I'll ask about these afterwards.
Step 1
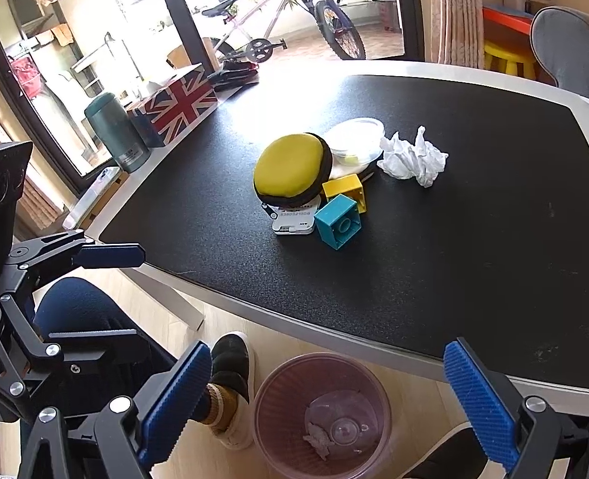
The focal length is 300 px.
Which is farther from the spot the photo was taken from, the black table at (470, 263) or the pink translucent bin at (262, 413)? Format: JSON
{"result": "pink translucent bin"}
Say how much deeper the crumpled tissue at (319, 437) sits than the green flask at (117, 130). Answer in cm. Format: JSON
{"result_cm": 6.9}
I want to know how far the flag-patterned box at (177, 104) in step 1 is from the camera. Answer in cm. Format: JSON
{"result_cm": 49.3}
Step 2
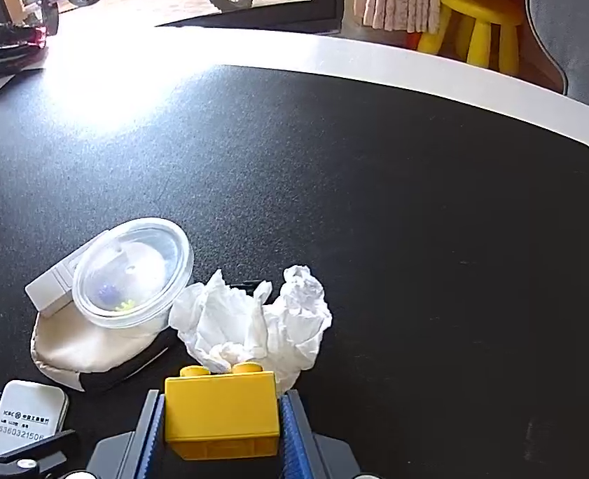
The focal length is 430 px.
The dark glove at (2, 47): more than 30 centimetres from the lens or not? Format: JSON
{"result": true}
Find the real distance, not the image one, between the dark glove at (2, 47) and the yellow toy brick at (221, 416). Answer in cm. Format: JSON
{"result_cm": 55.1}
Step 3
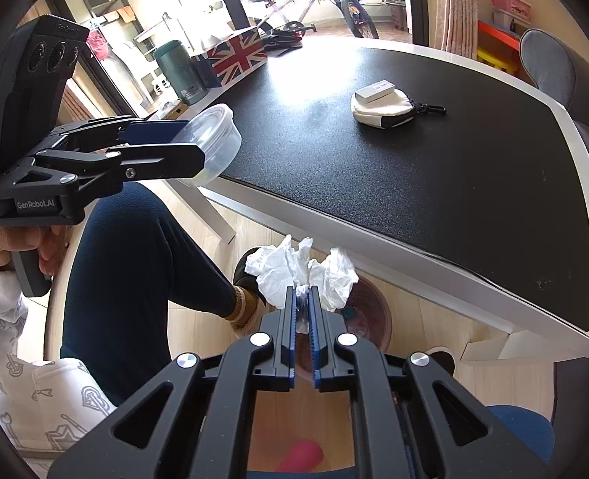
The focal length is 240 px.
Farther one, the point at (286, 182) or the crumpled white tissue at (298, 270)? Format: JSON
{"result": "point at (286, 182)"}
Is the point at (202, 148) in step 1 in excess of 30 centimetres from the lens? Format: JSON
{"result": true}
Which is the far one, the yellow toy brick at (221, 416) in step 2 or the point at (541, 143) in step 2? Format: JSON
{"result": "point at (541, 143) in step 2"}
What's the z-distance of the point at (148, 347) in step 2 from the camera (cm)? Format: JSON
{"result_cm": 18.7}
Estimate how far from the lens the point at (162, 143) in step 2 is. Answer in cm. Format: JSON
{"result_cm": 31.0}
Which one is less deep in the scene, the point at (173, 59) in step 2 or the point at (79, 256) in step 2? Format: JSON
{"result": "point at (79, 256) in step 2"}
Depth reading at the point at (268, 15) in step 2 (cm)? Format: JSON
{"result_cm": 134.8}
